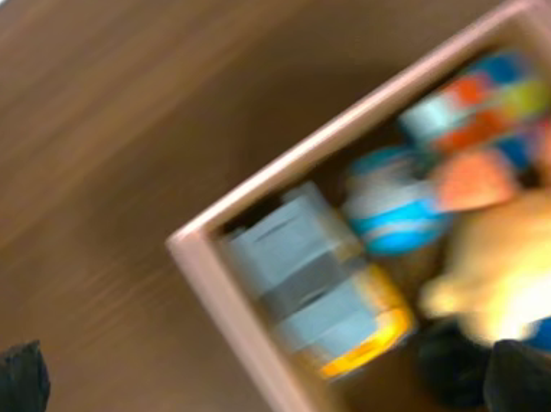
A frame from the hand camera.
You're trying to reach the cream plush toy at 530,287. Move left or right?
right
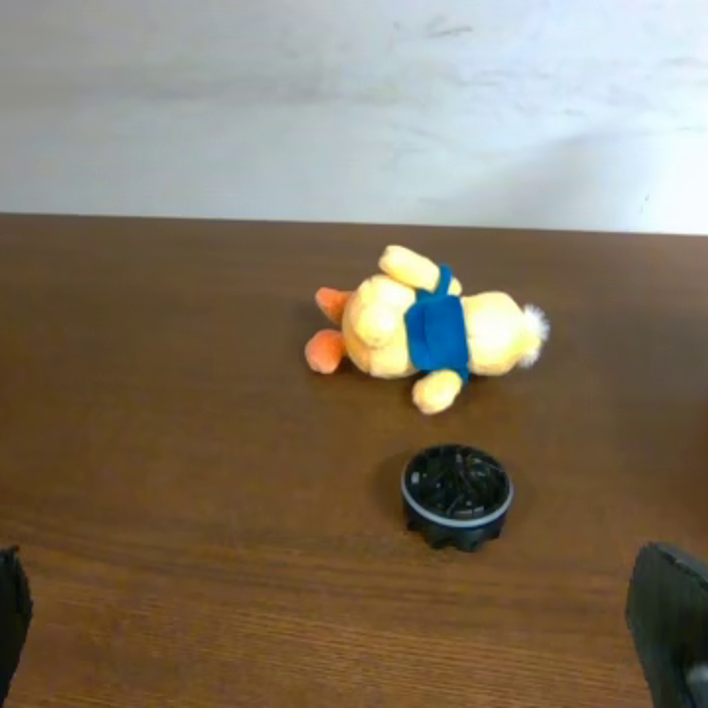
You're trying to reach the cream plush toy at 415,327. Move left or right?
right
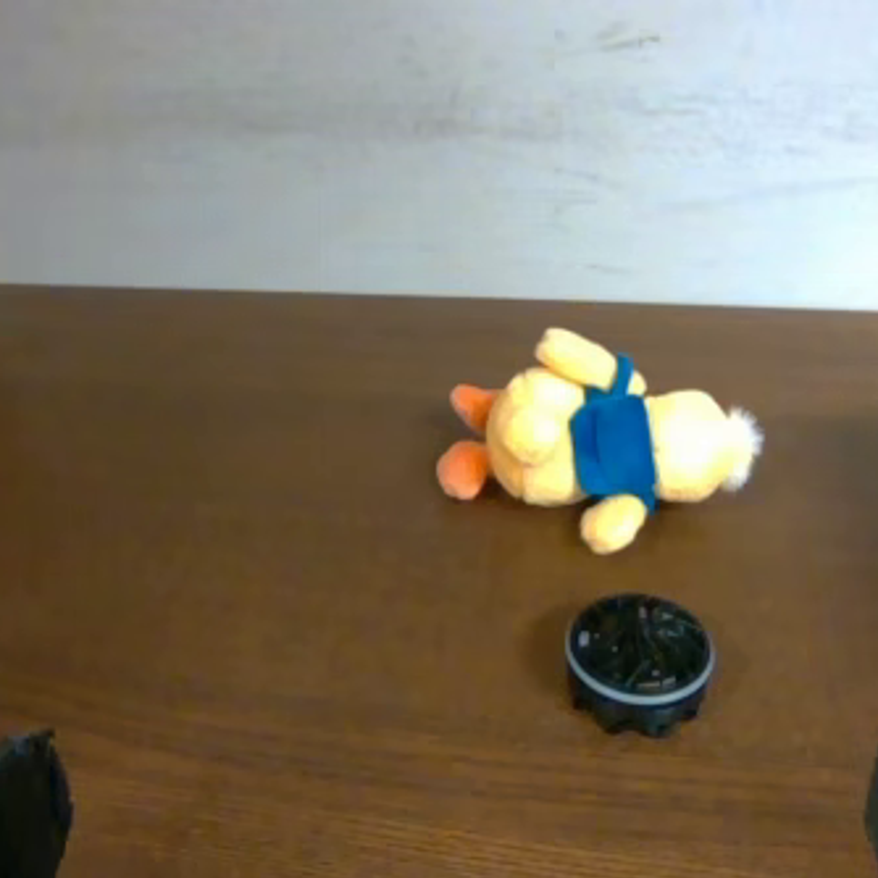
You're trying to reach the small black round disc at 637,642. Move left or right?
right
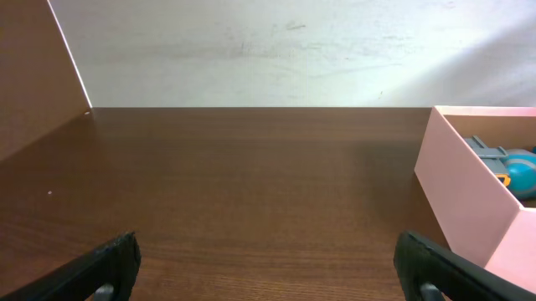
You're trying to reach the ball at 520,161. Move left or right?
right
